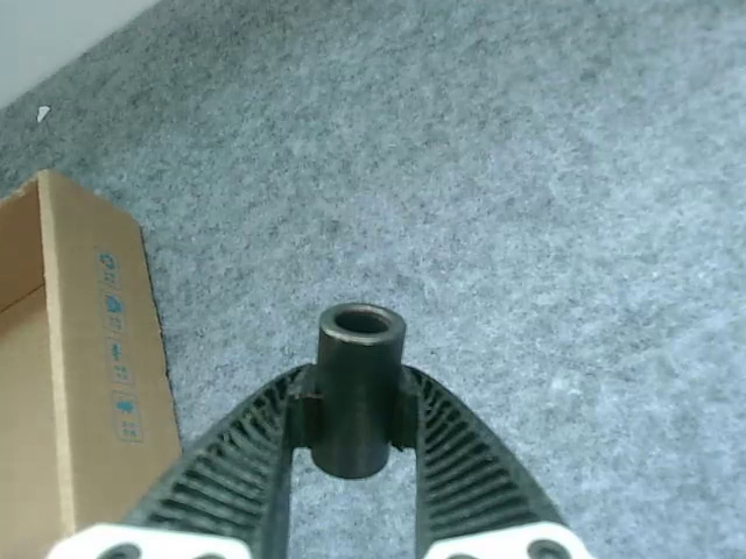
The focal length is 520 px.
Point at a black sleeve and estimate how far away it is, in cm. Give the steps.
Position in the image: (358, 408)
Endpoints: (357, 303), (357, 479)
Size in the image = 479 - 303 = 176 px
Actual size ≈ 3.9 cm
Distance from the camera = focal length * actual size / size in the image = 520 * 3.9 / 176 = 11.5 cm
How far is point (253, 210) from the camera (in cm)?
23.9
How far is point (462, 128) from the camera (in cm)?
21.1
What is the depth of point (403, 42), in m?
0.24
